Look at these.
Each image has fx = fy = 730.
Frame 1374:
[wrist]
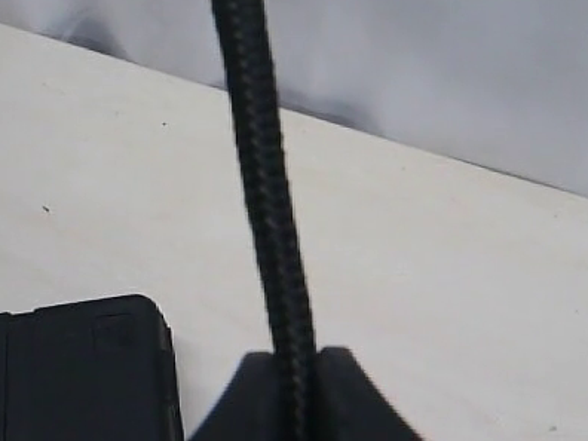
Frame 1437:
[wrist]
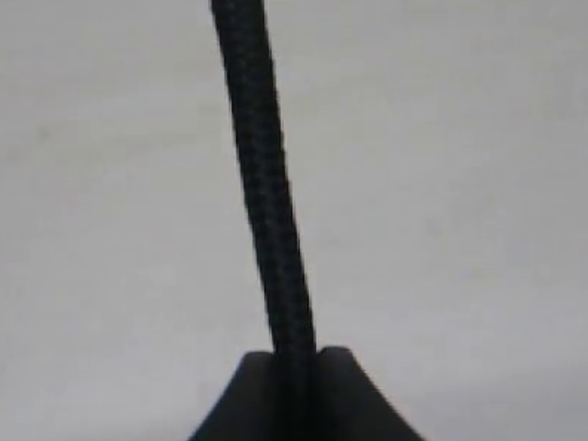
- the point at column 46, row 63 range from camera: 30 cm
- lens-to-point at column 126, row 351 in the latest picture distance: 26 cm
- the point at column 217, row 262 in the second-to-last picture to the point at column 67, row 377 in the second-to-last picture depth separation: 11 cm
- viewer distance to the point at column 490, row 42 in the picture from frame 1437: 30 cm
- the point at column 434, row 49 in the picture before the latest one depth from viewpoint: 44 cm
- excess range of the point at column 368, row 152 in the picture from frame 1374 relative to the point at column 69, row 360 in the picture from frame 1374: 15 cm
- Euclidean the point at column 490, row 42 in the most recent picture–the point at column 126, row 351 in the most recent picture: 19 cm
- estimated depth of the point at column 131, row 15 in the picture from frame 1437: 30 cm
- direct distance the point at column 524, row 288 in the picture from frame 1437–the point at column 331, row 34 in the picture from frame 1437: 13 cm
